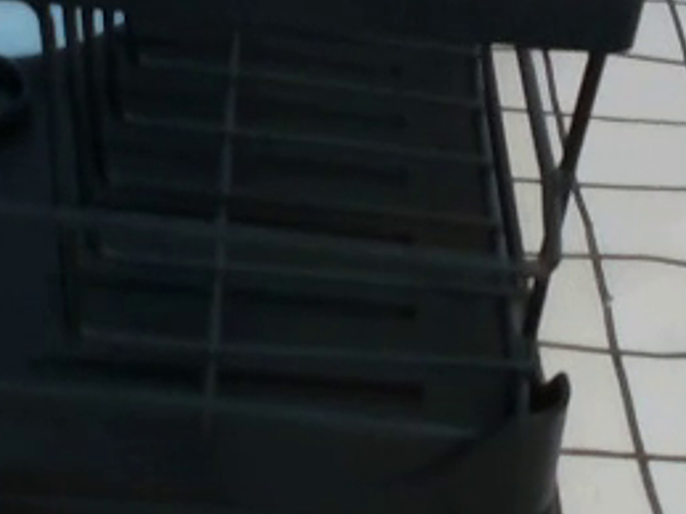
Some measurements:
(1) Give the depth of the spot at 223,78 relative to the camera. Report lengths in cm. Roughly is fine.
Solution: Roughly 49 cm.
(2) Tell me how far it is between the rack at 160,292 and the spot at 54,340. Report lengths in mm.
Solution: Roughly 33 mm.
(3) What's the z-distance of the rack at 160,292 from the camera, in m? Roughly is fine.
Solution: Roughly 0.40 m.
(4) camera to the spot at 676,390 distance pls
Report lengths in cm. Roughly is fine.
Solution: Roughly 42 cm.
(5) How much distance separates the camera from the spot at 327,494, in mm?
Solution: Roughly 344 mm.
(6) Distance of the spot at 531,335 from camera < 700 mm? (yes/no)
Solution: Yes.
